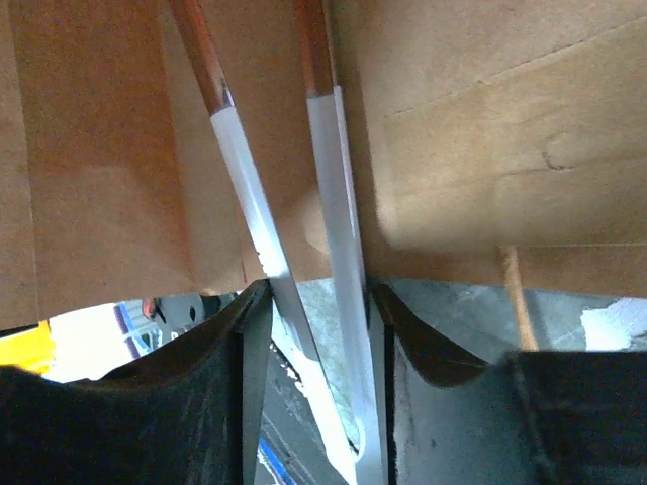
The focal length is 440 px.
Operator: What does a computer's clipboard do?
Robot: It temporarily holds copied or cut content so that it can be pasted somewhere else.
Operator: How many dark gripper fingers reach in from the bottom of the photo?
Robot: Two fingers
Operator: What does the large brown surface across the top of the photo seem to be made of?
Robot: It seems to be made of cardboard.
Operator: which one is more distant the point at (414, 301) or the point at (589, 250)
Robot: The point at (414, 301)
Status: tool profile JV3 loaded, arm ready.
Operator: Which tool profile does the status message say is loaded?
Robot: The loaded tool profile is JV3.
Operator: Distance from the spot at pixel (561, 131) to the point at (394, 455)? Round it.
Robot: 3 in
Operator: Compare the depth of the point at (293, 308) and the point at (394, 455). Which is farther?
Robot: The point at (293, 308)
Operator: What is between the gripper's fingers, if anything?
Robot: Long, thin, shiny grey-white strips
